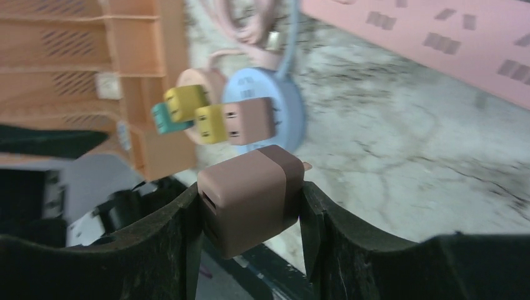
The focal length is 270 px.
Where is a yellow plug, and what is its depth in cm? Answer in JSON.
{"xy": [209, 122], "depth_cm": 28.2}
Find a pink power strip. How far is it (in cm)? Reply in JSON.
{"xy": [464, 37], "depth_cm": 15.1}
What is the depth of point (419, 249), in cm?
4.2
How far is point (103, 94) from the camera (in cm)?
59.5
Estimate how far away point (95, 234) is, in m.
0.464
